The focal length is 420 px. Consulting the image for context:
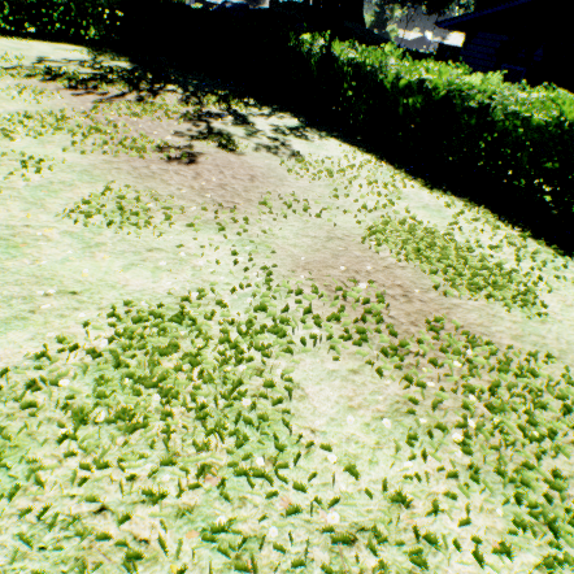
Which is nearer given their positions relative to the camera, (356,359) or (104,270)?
(356,359)

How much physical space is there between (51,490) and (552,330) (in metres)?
5.33

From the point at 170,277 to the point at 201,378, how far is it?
66.4 inches

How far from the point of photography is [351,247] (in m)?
6.06

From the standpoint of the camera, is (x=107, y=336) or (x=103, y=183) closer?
(x=107, y=336)

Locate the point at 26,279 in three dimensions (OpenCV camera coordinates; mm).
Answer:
(-2740, -94, 4452)

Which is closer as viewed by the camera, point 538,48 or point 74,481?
point 74,481

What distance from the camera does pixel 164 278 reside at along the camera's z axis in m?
4.85

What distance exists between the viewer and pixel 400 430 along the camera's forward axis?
3435 mm

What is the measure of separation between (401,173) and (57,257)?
7639mm

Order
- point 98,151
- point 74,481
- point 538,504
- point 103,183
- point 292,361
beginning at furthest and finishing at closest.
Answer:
point 98,151, point 103,183, point 292,361, point 538,504, point 74,481

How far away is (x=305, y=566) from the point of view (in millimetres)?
2570

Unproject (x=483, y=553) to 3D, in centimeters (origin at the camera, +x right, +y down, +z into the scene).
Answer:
(126, 169, 275)

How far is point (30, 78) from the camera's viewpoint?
38.5ft

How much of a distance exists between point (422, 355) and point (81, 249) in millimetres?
4148

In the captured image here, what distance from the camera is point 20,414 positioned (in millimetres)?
3164

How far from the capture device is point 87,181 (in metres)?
6.67

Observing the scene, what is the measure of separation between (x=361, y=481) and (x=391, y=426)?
1.86 feet

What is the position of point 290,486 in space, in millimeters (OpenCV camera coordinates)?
(27, 1360, 2971)

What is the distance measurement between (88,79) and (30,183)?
8.06 meters

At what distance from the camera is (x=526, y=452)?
339cm

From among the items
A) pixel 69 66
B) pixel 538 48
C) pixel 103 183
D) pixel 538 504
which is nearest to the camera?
pixel 538 504

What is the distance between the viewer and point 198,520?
2.74 m
